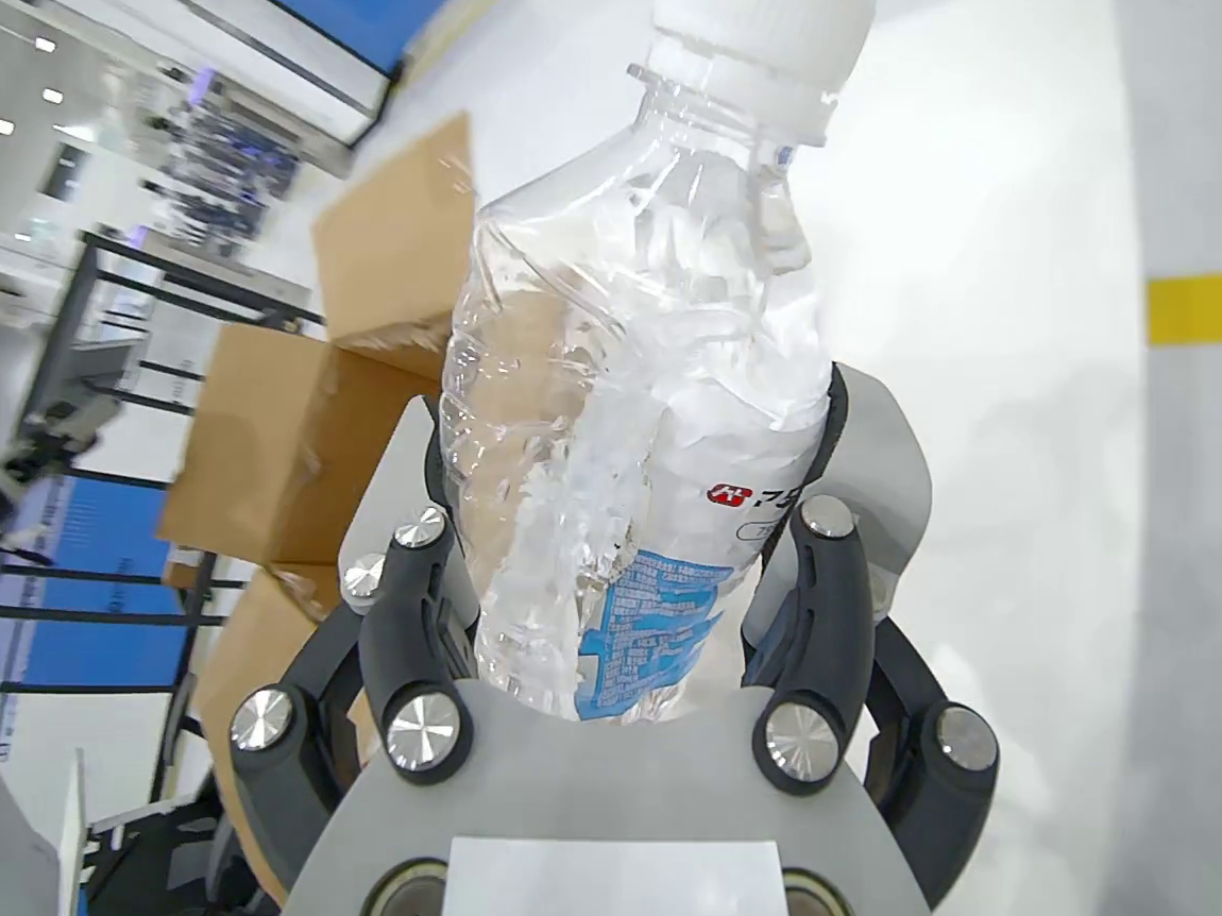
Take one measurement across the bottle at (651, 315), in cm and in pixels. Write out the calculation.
Actual size ≈ 6.5 cm
Edge pixels: (462, 294), (821, 335)
Apparent size = √((821 − 462)² + (335 − 294)²) = 361 px
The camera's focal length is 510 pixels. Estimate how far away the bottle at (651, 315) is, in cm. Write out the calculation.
Distance = focal length × actual size / apparent size = 510 × 6.5 / 361 = 9.2 cm
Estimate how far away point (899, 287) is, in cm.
30.0
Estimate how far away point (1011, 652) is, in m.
0.217
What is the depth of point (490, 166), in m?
2.341
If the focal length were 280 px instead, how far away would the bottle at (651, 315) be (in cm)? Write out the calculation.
Distance = focal length × actual size / apparent size = 280 × 6.5 / 361 = 5.0 cm
